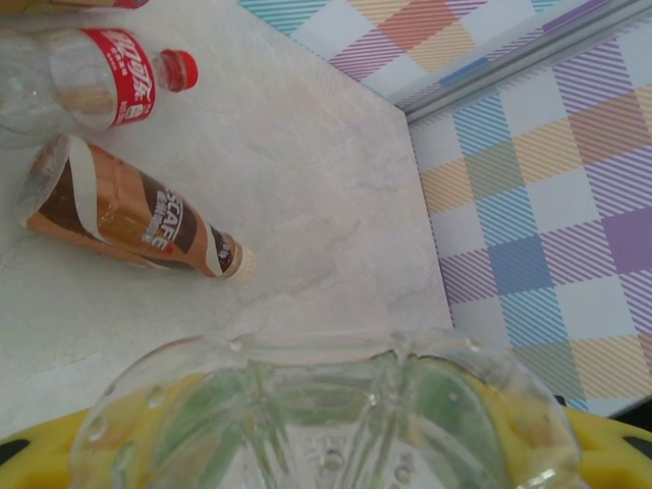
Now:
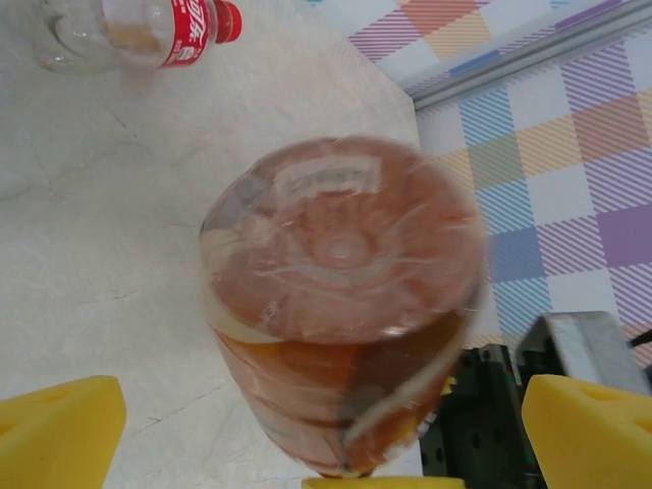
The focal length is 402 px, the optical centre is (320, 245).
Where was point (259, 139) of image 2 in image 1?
[229, 178]
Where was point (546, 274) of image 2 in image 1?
[554, 284]
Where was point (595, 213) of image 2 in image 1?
[600, 217]
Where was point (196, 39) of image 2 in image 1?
[142, 96]
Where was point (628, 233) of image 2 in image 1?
[636, 237]
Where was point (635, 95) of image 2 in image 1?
[632, 92]
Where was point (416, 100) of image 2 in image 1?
[408, 113]
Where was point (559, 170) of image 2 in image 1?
[560, 175]
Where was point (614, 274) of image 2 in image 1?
[626, 281]
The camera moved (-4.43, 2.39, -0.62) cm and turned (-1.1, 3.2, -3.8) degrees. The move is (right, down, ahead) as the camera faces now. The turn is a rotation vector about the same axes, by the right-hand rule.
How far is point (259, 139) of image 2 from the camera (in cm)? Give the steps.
In image 1: (229, 178)
Lens distortion: small
Corrected for the turn = (229, 178) rotated by (1.1, -3.2, 3.8) degrees = (210, 162)
Parallax in x = 210 - 259 = -49 px
Pixels from centre = 210 - 320 = -110 px
Depth = (focal length · move right - pixels from centre · move ahead) / parallax = (402 · (-4.43) - (-110) · (-0.62)) / (-49) = (-1780.86 - 68.2) / (-49) = -1849.06 / (-49) = 37.7 cm
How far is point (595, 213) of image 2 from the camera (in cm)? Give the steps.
In image 1: (600, 217)
Lens distortion: small
Corrected for the turn = (600, 217) rotated by (1.1, -3.2, 3.8) degrees = (570, 228)
Parallax in x = 570 - 595 = -25 px
Pixels from centre = 570 - 320 = 250 px
Depth = (focal length · move right - pixels from centre · move ahead) / parallax = (402 · (-4.43) - 250 · (-0.62)) / (-25) = (-1780.86 - (-155)) / (-25) = -1625.86 / (-25) = 65.0 cm
